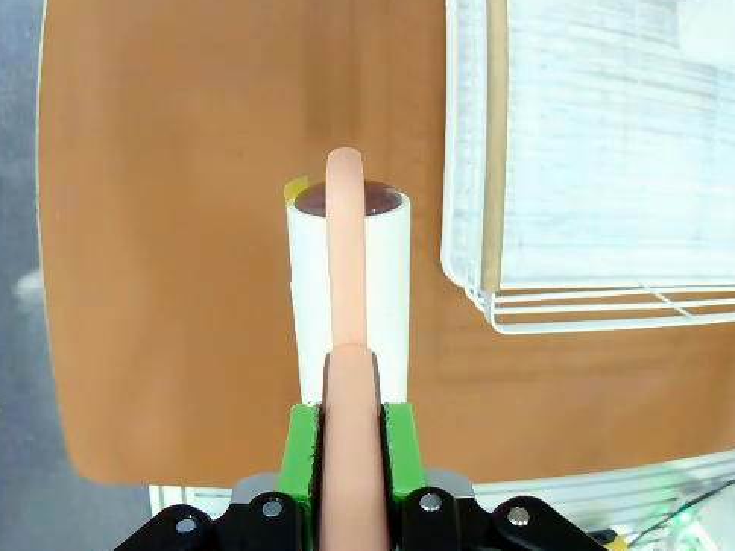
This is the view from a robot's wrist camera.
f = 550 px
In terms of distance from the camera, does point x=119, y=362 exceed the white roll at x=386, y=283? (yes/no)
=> Yes
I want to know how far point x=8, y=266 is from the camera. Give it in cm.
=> 122.9 cm
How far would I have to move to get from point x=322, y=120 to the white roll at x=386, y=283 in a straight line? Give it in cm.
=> 32.9 cm
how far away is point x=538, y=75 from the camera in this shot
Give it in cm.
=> 48.2 cm
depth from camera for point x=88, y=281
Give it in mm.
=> 463 mm
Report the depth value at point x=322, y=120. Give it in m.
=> 0.465 m
